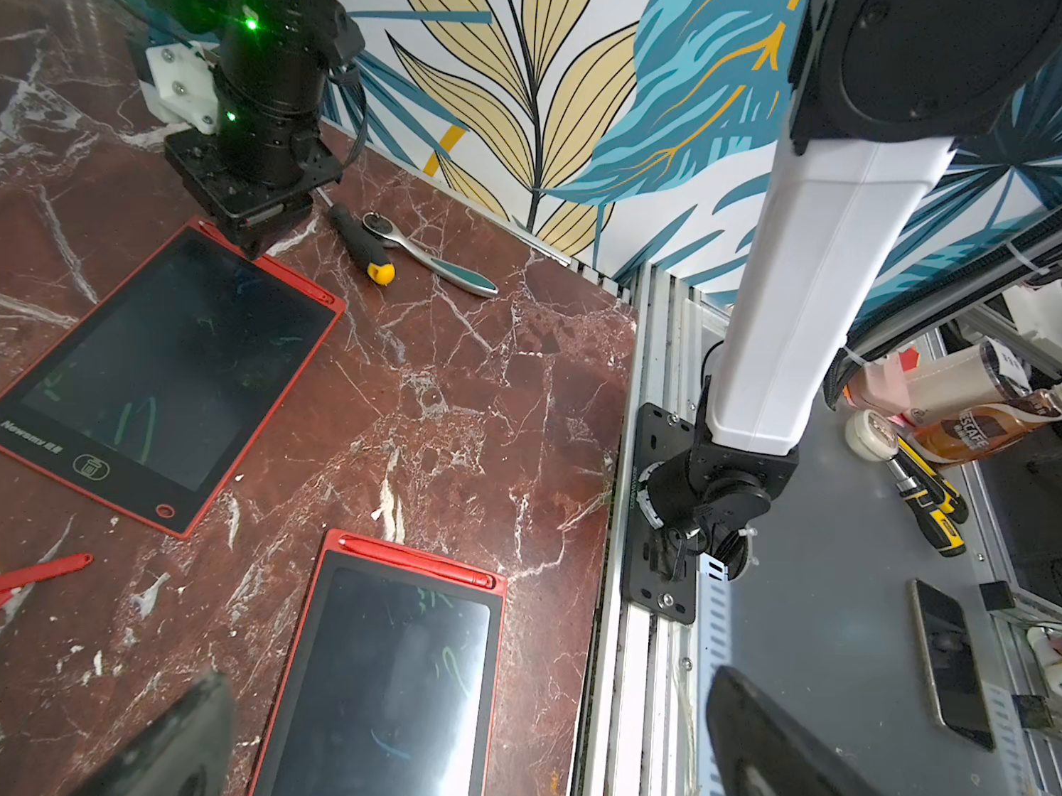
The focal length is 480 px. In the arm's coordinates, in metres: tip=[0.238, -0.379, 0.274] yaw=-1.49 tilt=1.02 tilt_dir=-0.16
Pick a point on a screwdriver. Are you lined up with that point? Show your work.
Screwdriver: pixel (361, 244)
Spot straight below the gripper: (325, 699)
Error right in the picture ≈ -0.018 m (measured in the arm's xy plane; from this camera angle, the point appears right of the landing spot)
Error up in the picture ≈ 0.348 m
Picture right, in the arm's axes = (cos(yaw), sin(yaw)) = (cos(-1.49), sin(-1.49)) = (0.081, -0.997)
Picture up, in the arm's axes = (-sin(yaw), cos(yaw)) = (0.997, 0.081)
Move = error right × picture right + error up × picture up = -0.018 × (0.081, -0.997) + 0.348 × (0.997, 0.081) = (0.345, 0.046) m
Target = tip + move = (0.238, -0.379) + (0.345, 0.046) = (0.583, -0.333) m
Length of the move = √(0.345² + 0.046²) = 0.348 m
Lined up (within 0.02 m)? 0.348 ≥ 0.02, so no
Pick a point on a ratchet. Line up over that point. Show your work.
Ratchet: pixel (440, 267)
Spot straight below the gripper: (325, 699)
Error right in the picture ≈ 0.062 m
Error up in the picture ≈ 0.359 m
Picture right, in the arm's axes = (cos(yaw), sin(yaw)) = (cos(-1.49), sin(-1.49)) = (0.081, -0.997)
Picture up, in the arm's axes = (-sin(yaw), cos(yaw)) = (0.997, 0.081)
Move = error right × picture right + error up × picture up = 0.062 × (0.081, -0.997) + 0.359 × (0.997, 0.081) = (0.363, -0.033) m
Target = tip + move = (0.238, -0.379) + (0.363, -0.033) = (0.601, -0.412) m
Length of the move = √(0.363² + (-0.033)²) = 0.364 m
Already lined up (within 0.02 m)? 0.364 ≥ 0.02, so no
